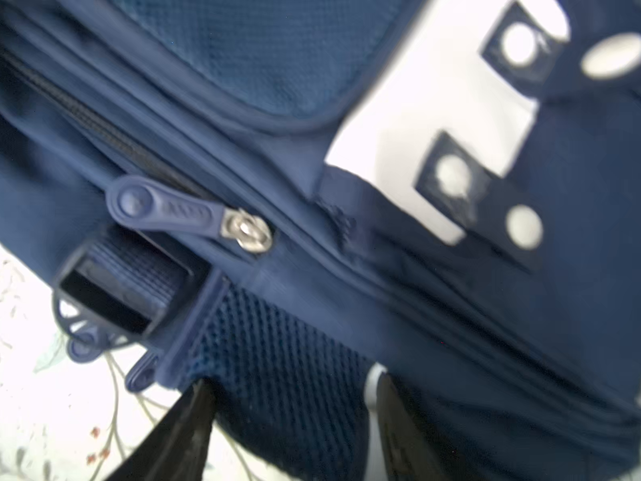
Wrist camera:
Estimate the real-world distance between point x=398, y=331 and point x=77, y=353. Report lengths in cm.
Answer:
12.8
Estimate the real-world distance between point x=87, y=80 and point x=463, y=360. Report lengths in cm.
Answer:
14.5
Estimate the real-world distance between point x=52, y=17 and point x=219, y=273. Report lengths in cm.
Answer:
7.8
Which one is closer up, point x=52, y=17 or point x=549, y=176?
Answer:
point x=52, y=17
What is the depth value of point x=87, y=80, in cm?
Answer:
6.8
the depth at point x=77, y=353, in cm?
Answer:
10.4
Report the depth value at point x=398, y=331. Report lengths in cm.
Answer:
9.7
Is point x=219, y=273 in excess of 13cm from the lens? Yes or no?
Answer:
no
